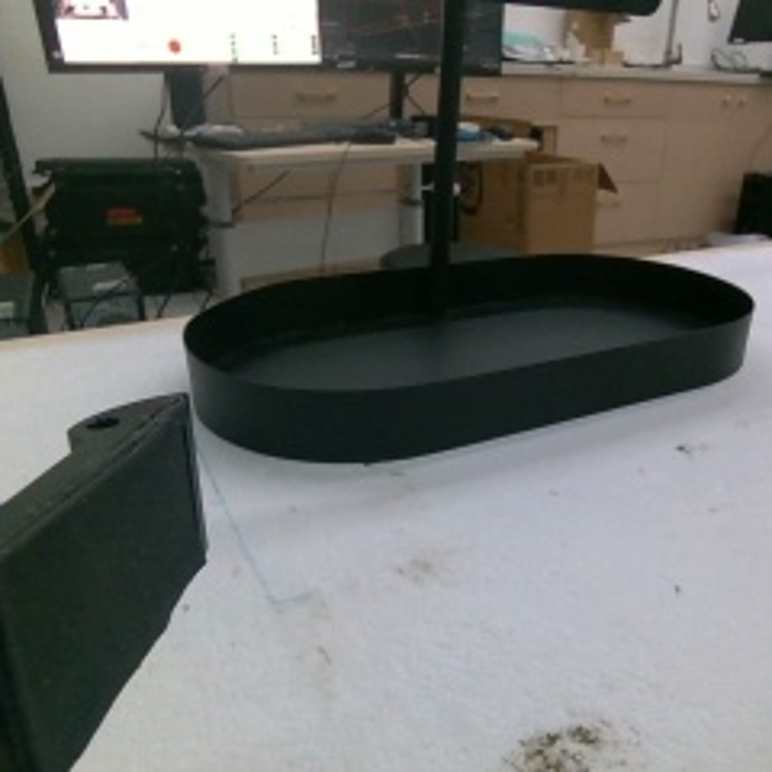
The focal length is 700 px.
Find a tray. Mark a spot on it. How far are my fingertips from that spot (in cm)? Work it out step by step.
Where the fingertips would meet: pixel (523, 432), depth ≈ 11.4 cm
Tray: pixel (384, 365), depth ≈ 35.7 cm
Ahead = object depth - fingertip depth = 35.7 - 11.4 = 24.3 cm
Right of the fingertips ≈ -5.0 cm
Down from the fingertips ≈ -1.8 cm
Distance = sqrt(ahead^2 + right^2 + down^2) = sqrt(24.3^2 + (-5.0)^2 + (-1.8)^2) = 24.9 cm
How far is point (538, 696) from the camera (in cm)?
16.8
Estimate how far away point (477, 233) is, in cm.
266.1
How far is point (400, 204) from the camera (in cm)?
235.4
